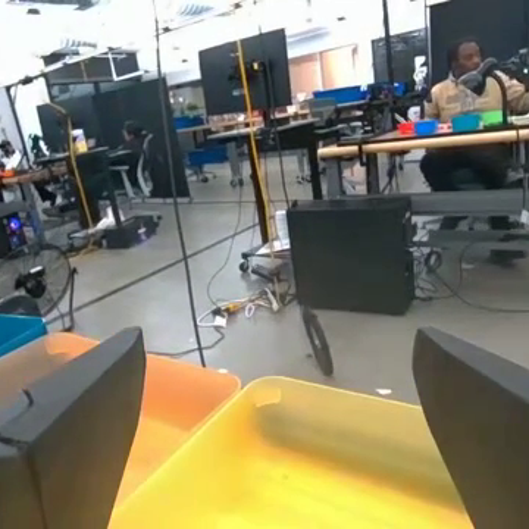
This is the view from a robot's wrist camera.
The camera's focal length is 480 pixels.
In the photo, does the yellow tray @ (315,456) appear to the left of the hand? No.
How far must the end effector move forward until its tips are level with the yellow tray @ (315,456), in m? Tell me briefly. 0.180 m in the pointing direction.
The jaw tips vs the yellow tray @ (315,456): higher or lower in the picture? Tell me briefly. In the picture, the jaw tips appear higher than the yellow tray @ (315,456).
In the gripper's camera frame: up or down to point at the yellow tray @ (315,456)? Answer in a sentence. It has to go down to point at the yellow tray @ (315,456).
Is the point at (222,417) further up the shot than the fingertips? No.
